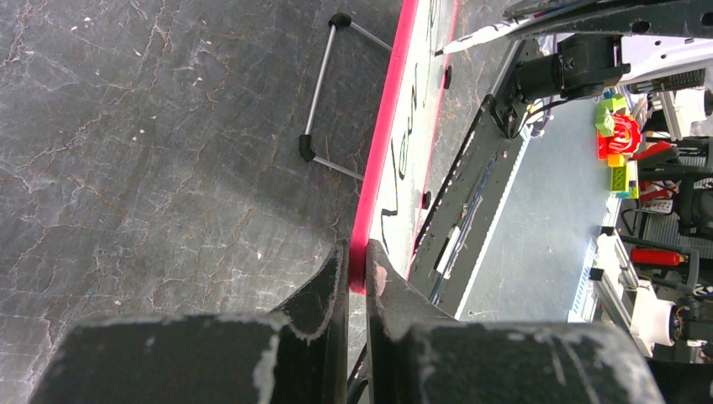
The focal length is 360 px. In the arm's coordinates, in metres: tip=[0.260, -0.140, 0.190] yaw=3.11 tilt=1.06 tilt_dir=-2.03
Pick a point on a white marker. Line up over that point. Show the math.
White marker: pixel (501, 29)
Where the gripper would land: (222, 232)
Offset right in the picture ≈ 0.142 m
Offset up in the picture ≈ 0.147 m
Picture right, in the arm's axes = (cos(yaw), sin(yaw)) = (cos(3.11), sin(3.11)) = (-1.000, 0.032)
Picture up, in the arm's axes = (-sin(yaw), cos(yaw)) = (-0.032, -1.000)
Move = offset right * picture right + offset up * picture up = 0.142 * (-1.000, 0.032) + 0.147 * (-0.032, -1.000) = (-0.147, -0.142) m
New position = tip + move = (0.260, -0.140) + (-0.147, -0.142) = (0.113, -0.282) m
Length of the move = sqrt((-0.147)^2 + (-0.142)^2) = 0.204 m
Already lined up (within 0.02 m)? 0.204 >= 0.02, so no
